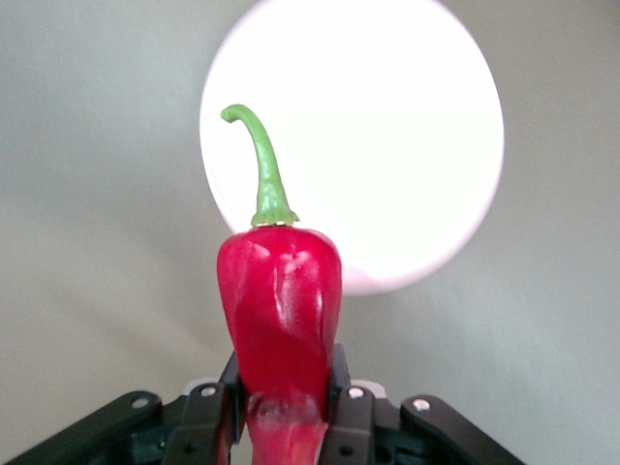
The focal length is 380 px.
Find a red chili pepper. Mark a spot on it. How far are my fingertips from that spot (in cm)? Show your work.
Where the fingertips would meet: at (289, 378), depth ~ 16.4 cm
Red chili pepper: at (278, 270), depth ~ 11.2 cm
Ahead = object depth - fingertip depth = 11.2 - 16.4 = -5.2 cm
Right of the fingertips ~ 0.0 cm
Down from the fingertips ~ -5.2 cm
Total distance = sqrt(ahead**2 + right**2 + down**2) = sqrt((-5.2)**2 + 0.0**2 + (-5.2)**2) = 7.4 cm
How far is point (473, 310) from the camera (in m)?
0.285
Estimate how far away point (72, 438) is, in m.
0.094
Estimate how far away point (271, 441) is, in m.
0.125
